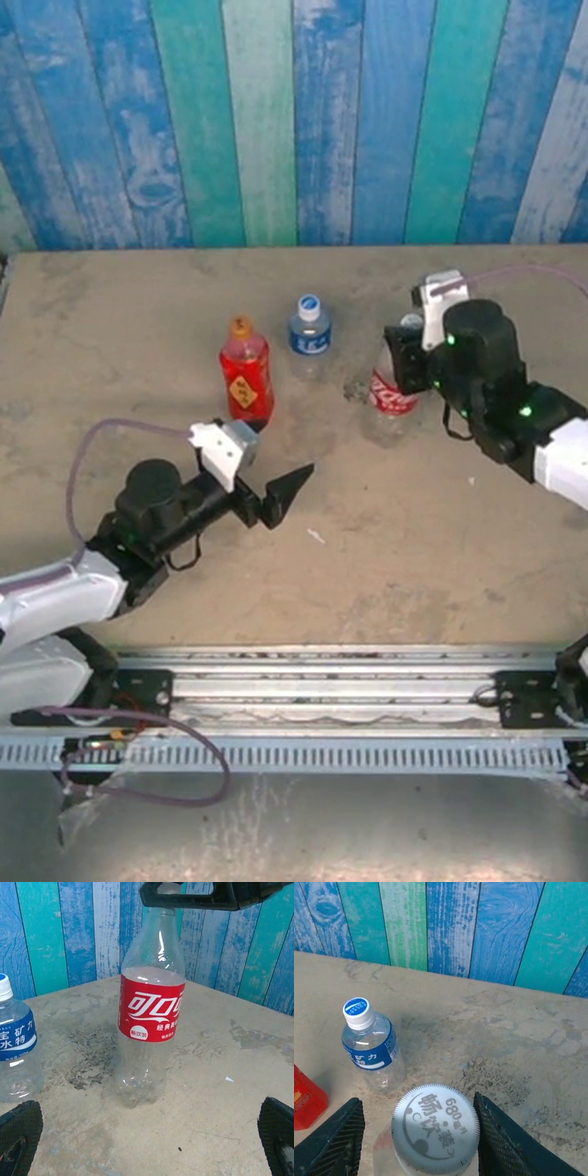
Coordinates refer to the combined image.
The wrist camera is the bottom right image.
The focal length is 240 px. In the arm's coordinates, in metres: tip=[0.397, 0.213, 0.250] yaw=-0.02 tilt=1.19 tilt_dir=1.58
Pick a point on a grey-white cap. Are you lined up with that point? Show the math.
Grey-white cap: pixel (435, 1127)
Where the gripper would land if it went straight down: (417, 1109)
Offset right in the image ≈ 0.007 m
Offset up in the image ≈ -0.010 m
Image right, in the arm's axes = (cos(yaw), sin(yaw)) = (cos(-0.02), sin(-0.02)) = (1.000, -0.020)
Image up, in the arm's axes = (-sin(yaw), cos(yaw)) = (0.020, 1.000)
Move = offset right × image right + offset up × image up = 0.007 × (1.000, -0.020) + (-0.010) × (0.020, 1.000) = (0.007, -0.010) m
Goal = tip + move = (0.397, 0.213) + (0.007, -0.010) = (0.404, 0.203) m
Length of the move = √(0.007² + (-0.010)²) = 0.012 m
Lined up (within 0.02 m)? 0.012 < 0.02, so yes
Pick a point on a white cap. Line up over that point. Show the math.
White cap: pixel (356, 1009)
Where the gripper would land if it went straight down: (417, 1109)
Offset right in the image ≈ -0.070 m
Offset up in the image ≈ 0.142 m
Image right, in the arm's axes = (cos(yaw), sin(yaw)) = (cos(-0.02), sin(-0.02)) = (1.000, -0.020)
Image up, in the arm's axes = (-sin(yaw), cos(yaw)) = (0.020, 1.000)
Move = offset right × image right + offset up × image up = -0.070 × (1.000, -0.020) + 0.142 × (0.020, 1.000) = (-0.067, 0.143) m
Goal = tip + move = (0.397, 0.213) + (-0.067, 0.143) = (0.330, 0.356) m
Length of the move = √((-0.067)² + 0.143²) = 0.158 m
Lined up before moving (within 0.02 m)? 0.158 ≥ 0.02, so no
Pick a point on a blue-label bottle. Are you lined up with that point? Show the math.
Blue-label bottle: pixel (371, 1047)
Where the gripper would land if it went straight down: (417, 1109)
Offset right in the image ≈ -0.061 m
Offset up in the image ≈ 0.122 m
Image right, in the arm's axes = (cos(yaw), sin(yaw)) = (cos(-0.02), sin(-0.02)) = (1.000, -0.020)
Image up, in the arm's axes = (-sin(yaw), cos(yaw)) = (0.020, 1.000)
Move = offset right × image right + offset up × image up = -0.061 × (1.000, -0.020) + 0.122 × (0.020, 1.000) = (-0.059, 0.123) m
Goal = tip + move = (0.397, 0.213) + (-0.059, 0.123) = (0.338, 0.336) m
Length of the move = √((-0.059)² + 0.123²) = 0.136 m
Lined up (within 0.02 m)? 0.136 ≥ 0.02, so no
